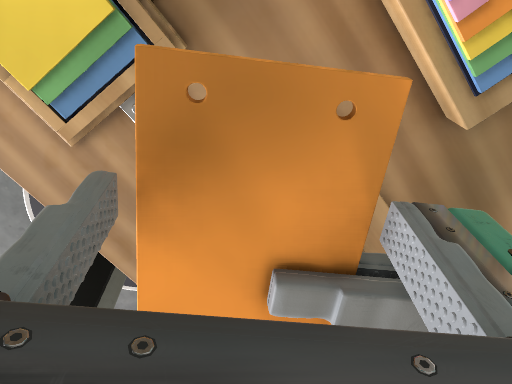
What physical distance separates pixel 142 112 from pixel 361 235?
0.343ft

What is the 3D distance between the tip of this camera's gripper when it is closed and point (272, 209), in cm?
0.8

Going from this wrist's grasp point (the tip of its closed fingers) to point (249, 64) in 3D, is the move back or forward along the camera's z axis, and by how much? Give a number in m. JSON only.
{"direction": "back", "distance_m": 0.024}

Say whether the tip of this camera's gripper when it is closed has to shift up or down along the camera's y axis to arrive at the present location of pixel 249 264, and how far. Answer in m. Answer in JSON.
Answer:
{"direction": "down", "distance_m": 0.026}

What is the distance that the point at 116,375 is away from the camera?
0.205 ft

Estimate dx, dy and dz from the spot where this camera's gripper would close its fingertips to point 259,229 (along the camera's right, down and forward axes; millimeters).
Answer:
(2, 10, 7)

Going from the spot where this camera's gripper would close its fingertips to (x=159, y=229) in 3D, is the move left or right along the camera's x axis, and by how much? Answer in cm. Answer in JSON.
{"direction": "left", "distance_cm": 4.1}

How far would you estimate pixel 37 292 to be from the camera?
9.5 centimetres

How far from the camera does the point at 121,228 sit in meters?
0.422

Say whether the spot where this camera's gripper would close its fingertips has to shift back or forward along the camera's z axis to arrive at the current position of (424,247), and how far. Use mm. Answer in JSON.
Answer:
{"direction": "back", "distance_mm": 30}

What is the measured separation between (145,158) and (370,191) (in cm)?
9.2

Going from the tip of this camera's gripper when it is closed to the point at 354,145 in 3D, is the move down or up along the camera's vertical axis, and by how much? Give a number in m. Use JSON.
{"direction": "up", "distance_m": 0.025}

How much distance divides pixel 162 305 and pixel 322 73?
12.6cm

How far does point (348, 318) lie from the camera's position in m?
0.177

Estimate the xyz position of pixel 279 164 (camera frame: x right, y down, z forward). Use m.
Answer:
(0.009, -0.011, 0.158)

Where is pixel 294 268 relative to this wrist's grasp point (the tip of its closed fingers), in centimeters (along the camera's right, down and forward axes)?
(1.8, 2.8, 1.7)

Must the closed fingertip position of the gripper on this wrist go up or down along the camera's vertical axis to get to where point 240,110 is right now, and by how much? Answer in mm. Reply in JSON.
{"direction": "up", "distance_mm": 37}

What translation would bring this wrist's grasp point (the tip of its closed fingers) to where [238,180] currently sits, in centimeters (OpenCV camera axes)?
(-0.7, -1.1, -0.4)

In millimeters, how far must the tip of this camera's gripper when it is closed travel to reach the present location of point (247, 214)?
5

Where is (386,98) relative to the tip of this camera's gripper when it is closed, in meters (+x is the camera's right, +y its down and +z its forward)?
(0.049, -0.041, -0.017)
